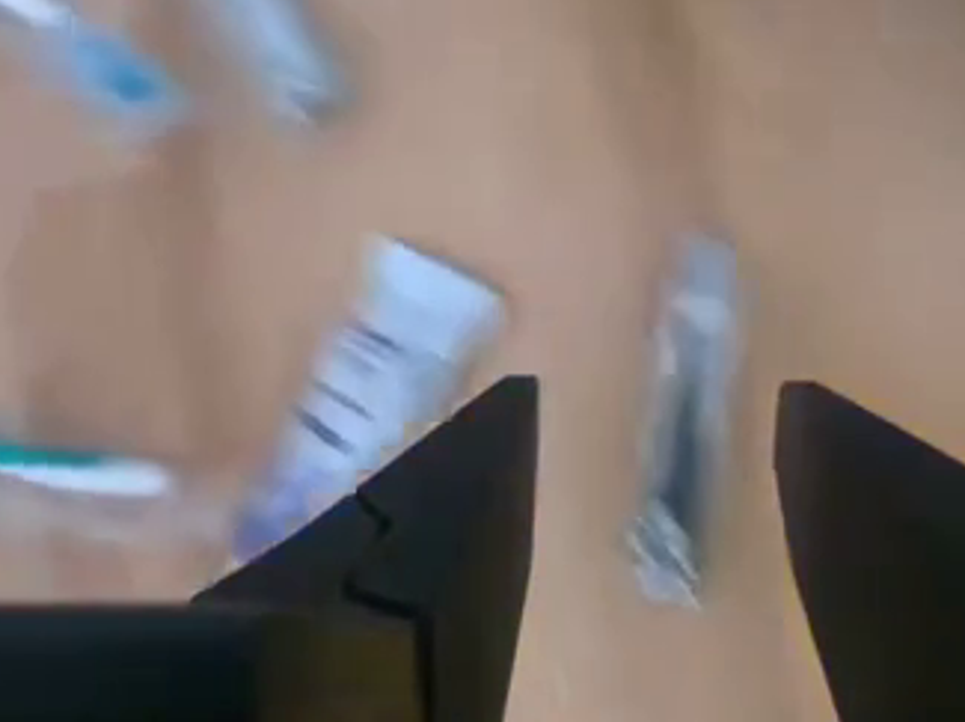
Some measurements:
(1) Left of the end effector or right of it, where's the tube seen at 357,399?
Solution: Left.
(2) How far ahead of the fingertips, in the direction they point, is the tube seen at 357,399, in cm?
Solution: 9.8 cm.
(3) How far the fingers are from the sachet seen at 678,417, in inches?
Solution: 4.3 in.
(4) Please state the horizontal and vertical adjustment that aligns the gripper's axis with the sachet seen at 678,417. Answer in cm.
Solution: Right: 1.0 cm, down: 5.6 cm.
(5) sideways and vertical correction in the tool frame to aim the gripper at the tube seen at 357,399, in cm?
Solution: Left: 6.3 cm, down: 5.3 cm.
